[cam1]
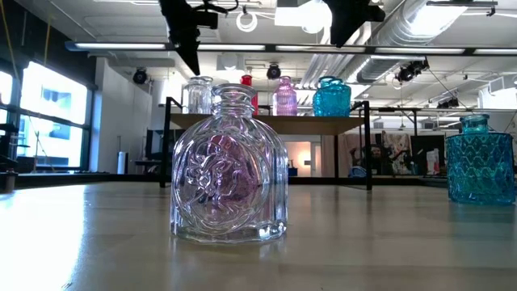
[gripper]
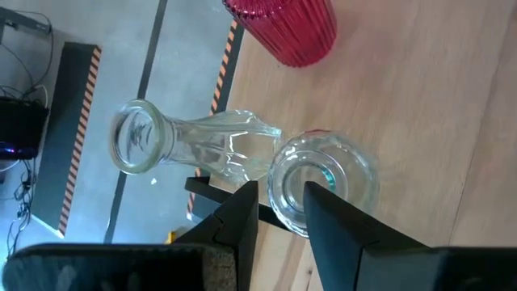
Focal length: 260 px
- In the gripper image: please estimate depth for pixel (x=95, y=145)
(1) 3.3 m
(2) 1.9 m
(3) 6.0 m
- (2) 1.9 m
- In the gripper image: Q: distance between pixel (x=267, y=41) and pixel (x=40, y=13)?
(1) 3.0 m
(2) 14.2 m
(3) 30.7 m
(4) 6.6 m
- (1) 3.0 m
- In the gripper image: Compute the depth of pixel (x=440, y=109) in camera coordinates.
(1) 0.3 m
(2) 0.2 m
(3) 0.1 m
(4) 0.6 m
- (2) 0.2 m
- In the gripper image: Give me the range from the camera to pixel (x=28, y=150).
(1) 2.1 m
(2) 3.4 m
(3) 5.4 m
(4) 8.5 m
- (1) 2.1 m
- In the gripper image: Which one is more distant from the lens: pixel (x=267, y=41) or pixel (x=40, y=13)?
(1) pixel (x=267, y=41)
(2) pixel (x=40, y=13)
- (2) pixel (x=40, y=13)
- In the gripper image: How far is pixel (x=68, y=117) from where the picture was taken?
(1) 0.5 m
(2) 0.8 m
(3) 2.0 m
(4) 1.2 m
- (3) 2.0 m
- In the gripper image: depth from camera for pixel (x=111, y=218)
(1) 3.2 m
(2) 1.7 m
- (2) 1.7 m
